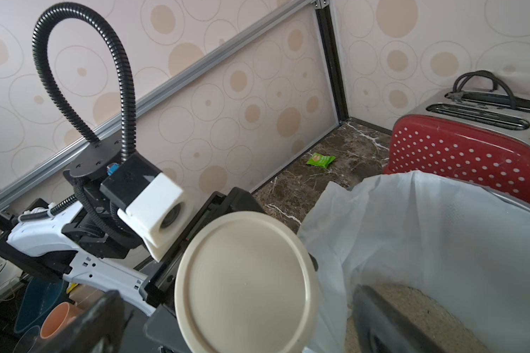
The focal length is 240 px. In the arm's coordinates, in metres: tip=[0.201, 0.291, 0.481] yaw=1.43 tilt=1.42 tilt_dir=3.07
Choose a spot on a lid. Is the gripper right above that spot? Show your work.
Lid: at (245, 294)
Spot straight below the gripper: (275, 344)
Offset right in the image ≈ -0.011 m
Offset up in the image ≈ 0.020 m
Image right, in the arm's axes = (cos(yaw), sin(yaw)) = (cos(1.43), sin(1.43)) = (0.140, 0.990)
Image up, in the arm's axes = (-sin(yaw), cos(yaw)) = (-0.990, 0.140)
Move = offset right × image right + offset up × image up = -0.011 × (0.140, 0.990) + 0.020 × (-0.990, 0.140) = (-0.021, -0.008) m
New position = tip + move = (0.201, 0.291) + (-0.021, -0.008) = (0.180, 0.283) m
Distance to move = √((-0.021)² + (-0.008)²) = 0.022 m
Lined up (within 0.02 m)? 0.022 ≥ 0.02, so no
